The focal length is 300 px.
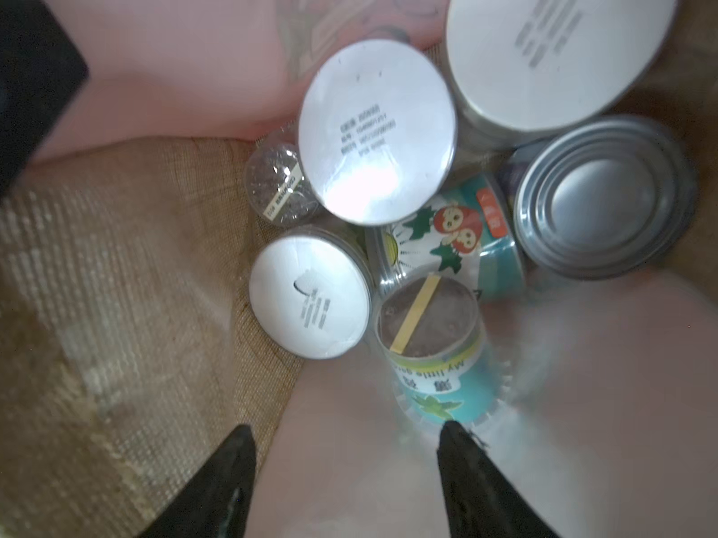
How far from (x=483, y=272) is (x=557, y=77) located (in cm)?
9.7

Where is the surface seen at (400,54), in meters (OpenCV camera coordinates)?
(0.017, -0.087, 0.131)

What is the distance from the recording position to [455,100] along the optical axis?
0.14 meters

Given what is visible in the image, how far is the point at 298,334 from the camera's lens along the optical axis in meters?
0.19

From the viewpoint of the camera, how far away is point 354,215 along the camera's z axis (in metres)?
0.15

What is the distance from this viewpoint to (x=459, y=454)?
0.266ft

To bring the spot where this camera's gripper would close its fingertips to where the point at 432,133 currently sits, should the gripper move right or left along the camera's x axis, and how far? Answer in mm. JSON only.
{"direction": "right", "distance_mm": 36}

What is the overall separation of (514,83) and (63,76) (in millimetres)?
144

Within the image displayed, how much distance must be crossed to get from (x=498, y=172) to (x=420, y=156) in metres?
0.07

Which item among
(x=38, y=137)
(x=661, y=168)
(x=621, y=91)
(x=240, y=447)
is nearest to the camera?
(x=38, y=137)

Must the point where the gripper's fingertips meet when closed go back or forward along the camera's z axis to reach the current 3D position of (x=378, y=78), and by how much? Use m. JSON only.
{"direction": "forward", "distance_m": 0.037}

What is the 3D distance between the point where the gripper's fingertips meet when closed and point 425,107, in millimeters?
126

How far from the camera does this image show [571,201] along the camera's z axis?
0.16 meters

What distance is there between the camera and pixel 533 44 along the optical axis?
0.12 m

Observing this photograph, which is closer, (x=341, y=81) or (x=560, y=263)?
(x=341, y=81)

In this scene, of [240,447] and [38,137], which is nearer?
[38,137]

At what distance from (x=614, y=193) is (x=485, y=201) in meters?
0.06

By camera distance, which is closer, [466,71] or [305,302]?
[466,71]

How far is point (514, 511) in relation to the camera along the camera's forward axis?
0.06 m

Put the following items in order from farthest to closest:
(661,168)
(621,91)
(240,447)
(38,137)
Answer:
(661,168) → (621,91) → (240,447) → (38,137)

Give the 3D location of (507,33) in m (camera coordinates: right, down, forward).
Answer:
(0.059, -0.087, 0.121)

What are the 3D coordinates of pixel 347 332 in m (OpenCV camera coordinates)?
(-0.008, 0.037, 0.187)

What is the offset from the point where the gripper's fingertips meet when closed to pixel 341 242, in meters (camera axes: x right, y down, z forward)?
(-0.007, -0.065, 0.083)

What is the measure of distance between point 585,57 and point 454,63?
4.8 cm

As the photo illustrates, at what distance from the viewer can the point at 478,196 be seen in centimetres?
18.0

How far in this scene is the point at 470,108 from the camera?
13.0 centimetres
